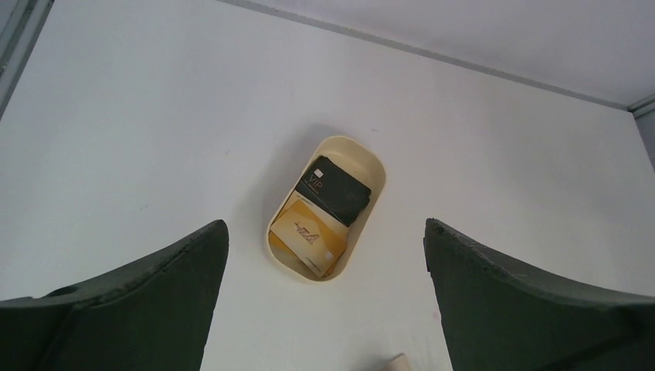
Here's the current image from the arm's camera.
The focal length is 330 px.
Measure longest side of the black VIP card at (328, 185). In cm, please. 8.8
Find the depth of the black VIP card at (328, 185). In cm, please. 44.3
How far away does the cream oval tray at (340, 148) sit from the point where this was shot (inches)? 18.1
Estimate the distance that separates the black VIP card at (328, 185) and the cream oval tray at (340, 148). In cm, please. 5.6
